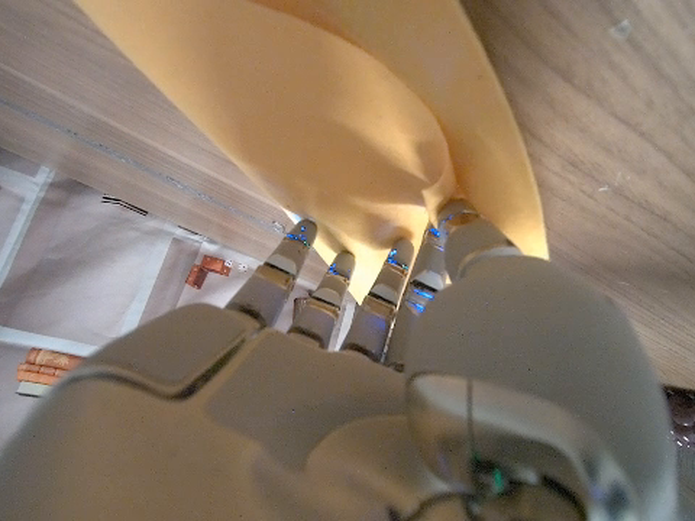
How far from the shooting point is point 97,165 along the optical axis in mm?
362

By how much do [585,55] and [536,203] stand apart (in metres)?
0.054

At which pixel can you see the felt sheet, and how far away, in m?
(335, 130), 0.120 m

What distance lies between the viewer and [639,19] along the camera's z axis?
0.066 m

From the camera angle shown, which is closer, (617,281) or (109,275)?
(617,281)

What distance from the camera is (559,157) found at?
0.106 meters

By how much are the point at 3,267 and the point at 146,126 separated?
1.566 feet

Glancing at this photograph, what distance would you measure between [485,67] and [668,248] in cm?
11.4

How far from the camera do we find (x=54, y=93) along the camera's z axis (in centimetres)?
23.4

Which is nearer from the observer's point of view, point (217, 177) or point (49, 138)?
point (217, 177)

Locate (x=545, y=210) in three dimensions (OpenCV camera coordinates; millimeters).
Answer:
(86, -20, 135)

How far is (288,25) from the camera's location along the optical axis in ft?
0.305

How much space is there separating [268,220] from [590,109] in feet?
0.891

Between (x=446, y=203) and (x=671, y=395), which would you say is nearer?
(x=446, y=203)

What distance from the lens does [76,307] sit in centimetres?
52.7

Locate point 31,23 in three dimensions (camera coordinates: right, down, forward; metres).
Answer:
(-0.152, -0.106, 0.172)

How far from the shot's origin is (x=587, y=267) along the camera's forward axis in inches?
6.44

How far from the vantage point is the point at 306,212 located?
0.168m
